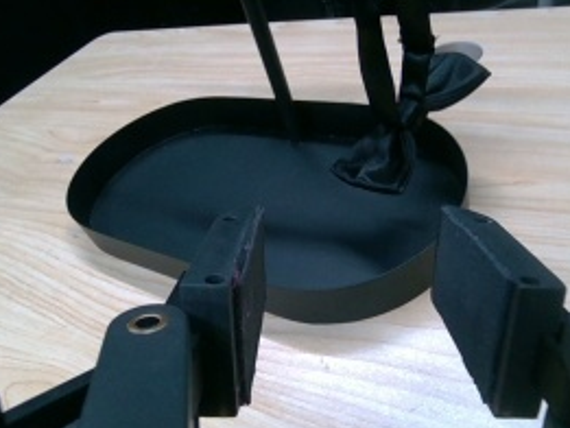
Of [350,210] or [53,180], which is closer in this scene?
[350,210]

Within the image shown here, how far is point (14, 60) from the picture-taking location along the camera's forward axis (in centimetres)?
119.8

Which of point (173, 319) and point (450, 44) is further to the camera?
point (450, 44)

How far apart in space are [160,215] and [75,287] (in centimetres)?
7.5

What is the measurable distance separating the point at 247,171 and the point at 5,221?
22.2 cm

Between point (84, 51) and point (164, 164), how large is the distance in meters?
0.394

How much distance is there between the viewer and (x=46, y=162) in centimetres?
47.3

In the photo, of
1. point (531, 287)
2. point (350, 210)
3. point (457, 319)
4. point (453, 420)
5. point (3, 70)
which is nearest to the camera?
point (531, 287)

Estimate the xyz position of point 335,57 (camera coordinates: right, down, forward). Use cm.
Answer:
(4.9, -15.0, 45.8)

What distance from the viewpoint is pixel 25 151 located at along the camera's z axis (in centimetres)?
50.8

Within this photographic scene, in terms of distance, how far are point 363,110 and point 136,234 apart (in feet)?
0.596

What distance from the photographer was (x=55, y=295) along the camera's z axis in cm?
32.4

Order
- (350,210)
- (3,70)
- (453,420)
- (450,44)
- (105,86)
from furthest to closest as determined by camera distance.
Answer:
(3,70)
(105,86)
(450,44)
(350,210)
(453,420)

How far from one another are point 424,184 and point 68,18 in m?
1.355

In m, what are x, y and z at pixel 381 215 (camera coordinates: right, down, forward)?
(0.058, 0.001, 0.284)

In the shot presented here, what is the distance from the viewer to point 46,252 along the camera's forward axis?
364 millimetres

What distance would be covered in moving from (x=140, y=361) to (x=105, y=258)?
0.293 metres

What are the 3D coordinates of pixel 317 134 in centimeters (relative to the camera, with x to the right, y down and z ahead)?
(2.5, -6.0, 35.9)

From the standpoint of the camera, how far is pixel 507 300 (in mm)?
71

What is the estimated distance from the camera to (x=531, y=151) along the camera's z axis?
28.9 centimetres

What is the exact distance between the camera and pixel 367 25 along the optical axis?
0.221 meters

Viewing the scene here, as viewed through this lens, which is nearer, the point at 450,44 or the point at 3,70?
the point at 450,44

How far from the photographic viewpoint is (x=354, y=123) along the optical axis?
334 millimetres
